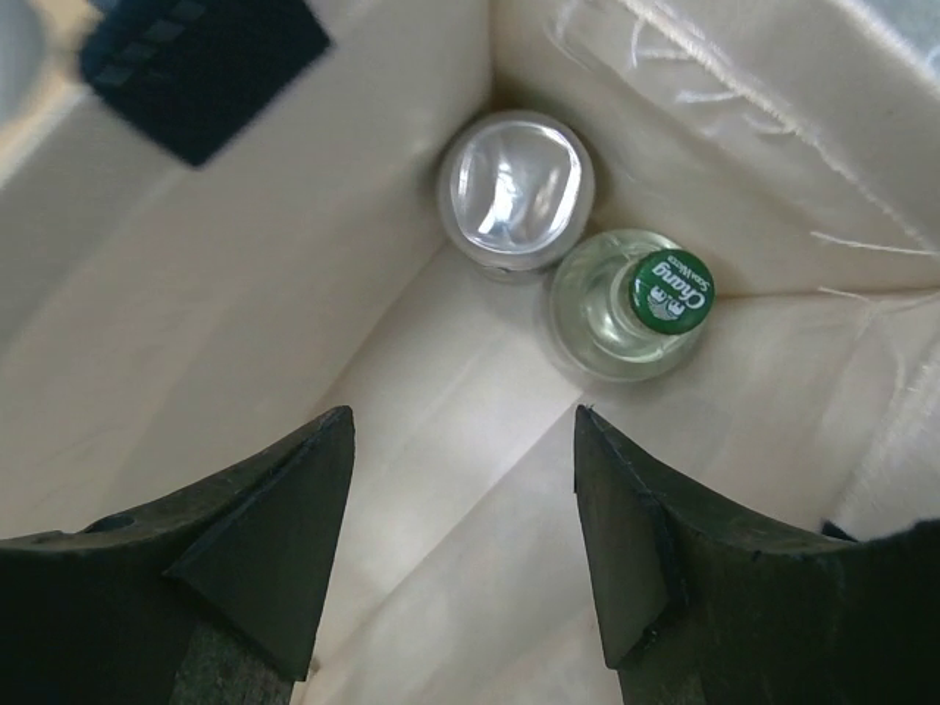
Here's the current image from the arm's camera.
From the green Chang cap at pixel x=670, y=285 to the green-capped bottle at pixel x=632, y=301 it is 1.3 cm.
The scene depth at the green Chang cap is 18.0 cm.
The breadth of the green Chang cap is about 2.6 cm.
